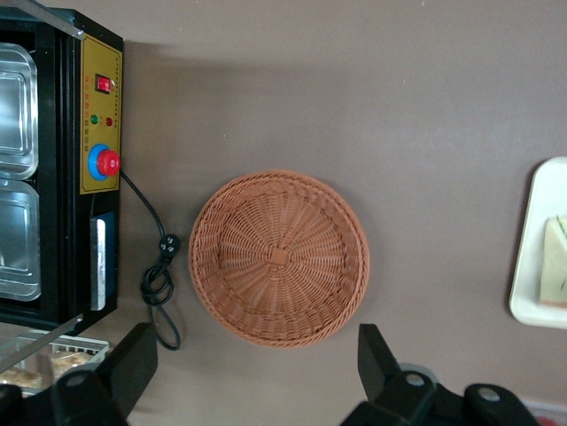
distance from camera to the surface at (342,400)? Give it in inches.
The camera is 24.8 inches from the surface at (342,400).
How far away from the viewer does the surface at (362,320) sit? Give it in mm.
About 600 millimetres.
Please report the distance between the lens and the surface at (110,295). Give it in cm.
It's roughly 61.7 centimetres from the lens.
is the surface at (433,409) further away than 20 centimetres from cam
no
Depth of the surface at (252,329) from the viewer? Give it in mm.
584 millimetres or so.
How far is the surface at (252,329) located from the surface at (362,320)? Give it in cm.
Approximately 19.3 centimetres.
